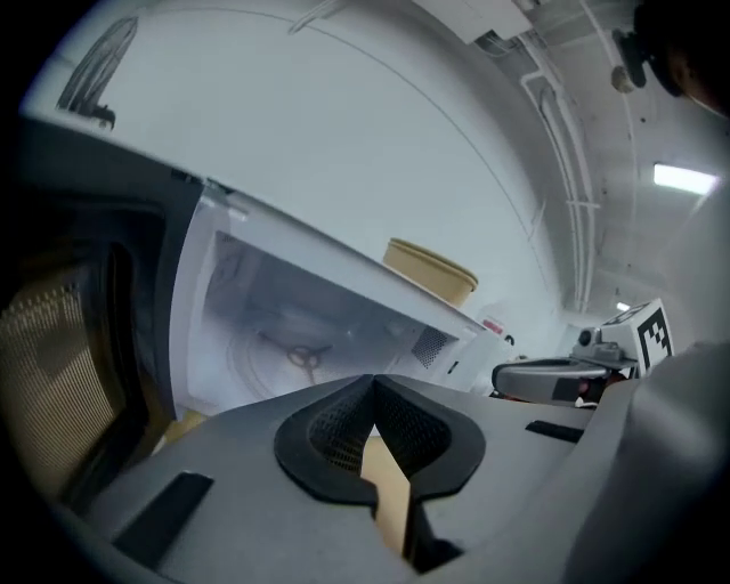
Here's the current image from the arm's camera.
Relative to the camera, the turntable plate at x=285, y=356 sits at a depth of 0.267 m.
The range from the camera to the surface at x=258, y=233 is 0.100 m.
In camera coordinates, the surface at x=366, y=191 has a depth of 0.793 m.
The surface at x=403, y=269 appears at a camera distance of 0.269 m.
